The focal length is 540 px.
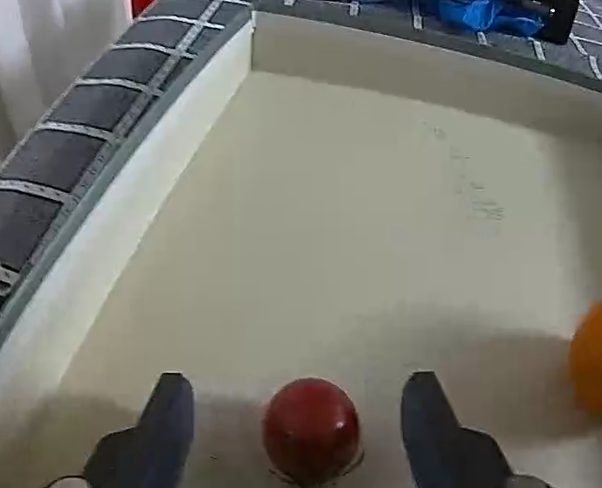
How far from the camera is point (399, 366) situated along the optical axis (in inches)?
5.83

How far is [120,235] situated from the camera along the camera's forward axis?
0.523 ft

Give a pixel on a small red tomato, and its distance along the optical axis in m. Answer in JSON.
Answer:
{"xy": [311, 429], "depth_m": 0.114}

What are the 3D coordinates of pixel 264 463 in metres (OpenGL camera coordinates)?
(-0.009, -0.055, -0.126)

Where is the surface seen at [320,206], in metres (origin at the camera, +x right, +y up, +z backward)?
(0.007, 0.013, -0.193)

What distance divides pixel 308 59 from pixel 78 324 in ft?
0.561

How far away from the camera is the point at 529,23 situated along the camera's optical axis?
32.5 cm

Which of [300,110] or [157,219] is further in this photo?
[300,110]

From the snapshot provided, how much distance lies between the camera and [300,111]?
0.775 ft

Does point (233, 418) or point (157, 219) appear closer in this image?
point (233, 418)

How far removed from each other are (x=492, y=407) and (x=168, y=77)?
0.202m

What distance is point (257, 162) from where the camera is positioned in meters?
0.208

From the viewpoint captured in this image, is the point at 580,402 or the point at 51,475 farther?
the point at 580,402

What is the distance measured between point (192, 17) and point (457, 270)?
21.9 centimetres

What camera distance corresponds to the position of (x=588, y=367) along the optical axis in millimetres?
127

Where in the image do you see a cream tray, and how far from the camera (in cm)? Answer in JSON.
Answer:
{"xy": [449, 93], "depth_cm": 24.5}

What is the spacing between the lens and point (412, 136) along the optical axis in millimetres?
228

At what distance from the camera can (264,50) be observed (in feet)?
0.832

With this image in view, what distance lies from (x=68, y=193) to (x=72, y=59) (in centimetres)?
67.6
